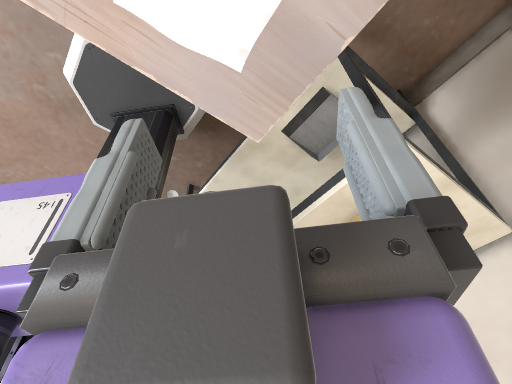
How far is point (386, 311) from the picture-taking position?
0.192 ft

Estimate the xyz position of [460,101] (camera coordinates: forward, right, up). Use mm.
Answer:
(1158, 784, 347)

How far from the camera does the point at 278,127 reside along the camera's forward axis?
1244 mm

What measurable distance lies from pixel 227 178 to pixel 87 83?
67.1 centimetres

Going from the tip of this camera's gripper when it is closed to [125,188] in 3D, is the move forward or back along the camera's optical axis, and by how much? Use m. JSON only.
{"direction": "back", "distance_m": 0.037}

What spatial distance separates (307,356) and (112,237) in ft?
0.307

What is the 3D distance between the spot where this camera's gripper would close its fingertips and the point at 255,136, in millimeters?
487

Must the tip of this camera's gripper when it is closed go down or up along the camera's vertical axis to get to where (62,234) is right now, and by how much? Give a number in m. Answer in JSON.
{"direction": "down", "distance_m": 0.047}

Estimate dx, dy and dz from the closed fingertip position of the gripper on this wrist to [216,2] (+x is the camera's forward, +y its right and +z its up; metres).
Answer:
(0.304, -0.054, 0.255)

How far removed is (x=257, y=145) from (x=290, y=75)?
76.3cm

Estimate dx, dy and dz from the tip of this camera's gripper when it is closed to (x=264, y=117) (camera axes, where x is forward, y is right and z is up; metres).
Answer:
(0.449, 0.023, 0.116)

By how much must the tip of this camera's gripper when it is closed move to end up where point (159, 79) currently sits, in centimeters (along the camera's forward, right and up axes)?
(38.6, -16.6, 16.9)

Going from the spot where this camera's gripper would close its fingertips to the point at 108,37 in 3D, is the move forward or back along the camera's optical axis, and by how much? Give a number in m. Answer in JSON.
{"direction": "forward", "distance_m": 0.334}

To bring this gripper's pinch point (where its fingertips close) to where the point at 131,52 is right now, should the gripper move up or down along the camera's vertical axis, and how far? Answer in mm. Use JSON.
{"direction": "up", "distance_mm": 201}

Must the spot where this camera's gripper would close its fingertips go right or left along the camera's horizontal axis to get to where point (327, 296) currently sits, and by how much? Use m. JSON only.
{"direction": "right", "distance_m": 0.021}

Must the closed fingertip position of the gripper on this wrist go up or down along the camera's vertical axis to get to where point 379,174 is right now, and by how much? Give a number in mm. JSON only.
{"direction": "down", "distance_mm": 27}

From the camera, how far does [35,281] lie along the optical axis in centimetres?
8.8

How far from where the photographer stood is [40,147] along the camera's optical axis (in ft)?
5.041

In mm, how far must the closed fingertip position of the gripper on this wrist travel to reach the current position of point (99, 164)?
69

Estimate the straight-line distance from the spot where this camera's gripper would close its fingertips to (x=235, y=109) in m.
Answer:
0.453
